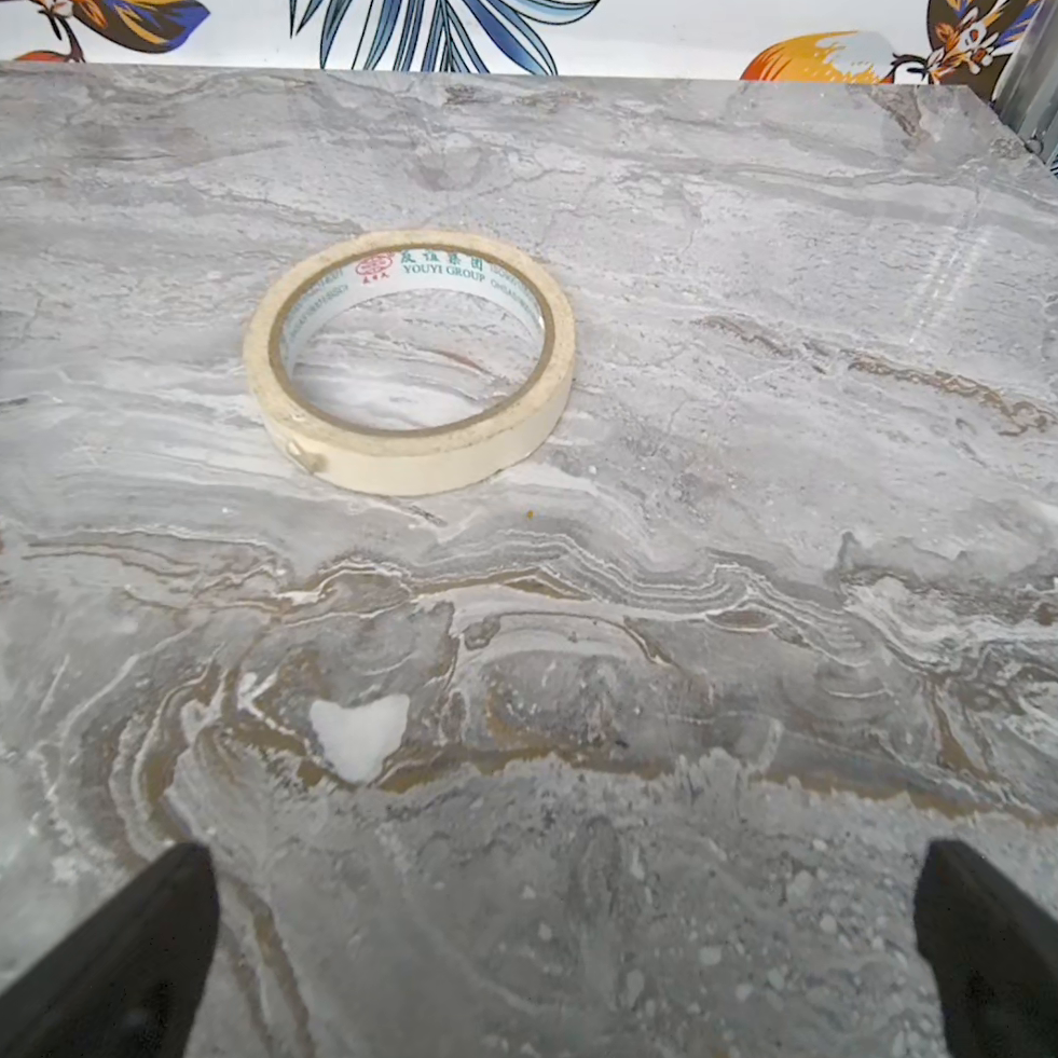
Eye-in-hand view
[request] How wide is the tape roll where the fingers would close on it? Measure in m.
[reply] 0.092 m
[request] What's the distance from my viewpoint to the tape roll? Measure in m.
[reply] 0.192 m
